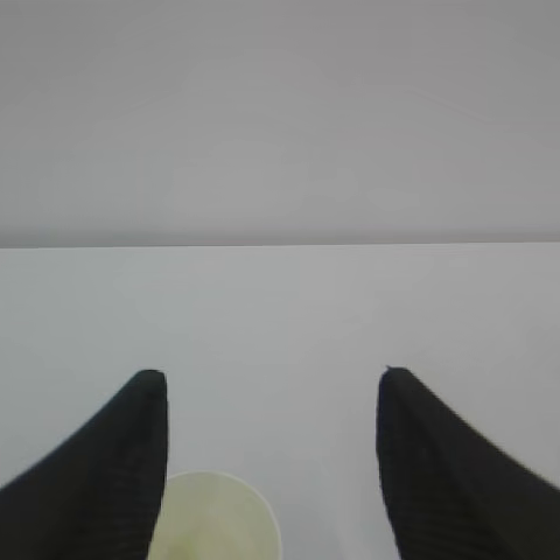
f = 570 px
(1) 0.2 m forward along the gripper axis — would that still leave it short of the paper cup located at (210, 518)?
Solution: No
(2) How far sideways must you move the gripper to be aligned with the paper cup located at (210, 518)? (Unit: m) Leave out the unit. Use signs: + is left.
Solution: +0.028
(3) which way in the cam pic up or down so the jaws face the paper cup located at (210, 518)
Solution: down
